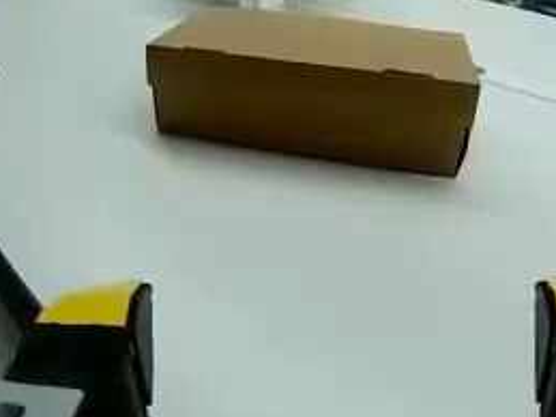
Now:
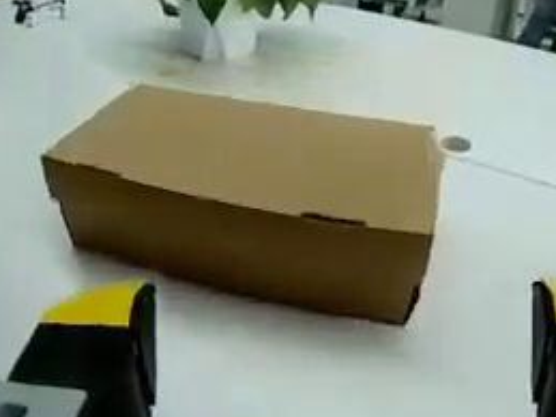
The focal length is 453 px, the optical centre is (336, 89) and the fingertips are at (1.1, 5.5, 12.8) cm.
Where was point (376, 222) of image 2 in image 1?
[440, 76]
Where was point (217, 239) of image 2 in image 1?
[295, 107]
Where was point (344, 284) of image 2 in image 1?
[403, 141]
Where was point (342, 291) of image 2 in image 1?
[401, 148]
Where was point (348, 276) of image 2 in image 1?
[407, 133]
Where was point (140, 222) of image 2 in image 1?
[227, 100]
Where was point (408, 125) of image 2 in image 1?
[445, 32]
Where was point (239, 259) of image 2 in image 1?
[311, 124]
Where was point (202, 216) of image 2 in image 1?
[286, 86]
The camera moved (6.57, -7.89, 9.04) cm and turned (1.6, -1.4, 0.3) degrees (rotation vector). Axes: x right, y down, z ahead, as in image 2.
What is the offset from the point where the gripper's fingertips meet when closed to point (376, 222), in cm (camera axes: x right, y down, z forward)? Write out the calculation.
Match in image 1: (440, 76)
Lens distortion: small
Without the rotation = (440, 76) rotated by (-1.6, 1.4, -0.3) degrees = (452, 88)
Parallax in y = 88 - 222 = -134 px
Pixels from centre = 88 - 89 = -1 px
Depth = (focal length · move down - pixels from centre · move ahead) / parallax = (453 · (-7.89) - (-1) · 9.04) / (-134) = (-3574.17 - (-9.04)) / (-134) = -3565.13 / (-134) = 26.6 cm
Right of the camera ≈ 2.4 cm
Down from the camera ≈ 8.1 cm
From the fingertips = (right, down, depth) - fingertips = (2.4, 8.1, 26.6) - (1.1, 5.5, 12.8) = (1.3, 2.6, 13.8) cm
Between the fingers? no
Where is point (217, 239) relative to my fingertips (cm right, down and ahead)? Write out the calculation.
Match in image 1: (295, 107)
Lens distortion: too large to triangulate
Estimated depth ≈ 29.0 cm
Right of the camera ≈ -8.1 cm
Down from the camera ≈ 10.3 cm
From the fingertips = (right, down, depth) - fingertips = (-8.1, 10.3, 29.0) - (1.1, 5.5, 12.8) = (-9.2, 4.8, 16.2) cm
Between the fingers? no
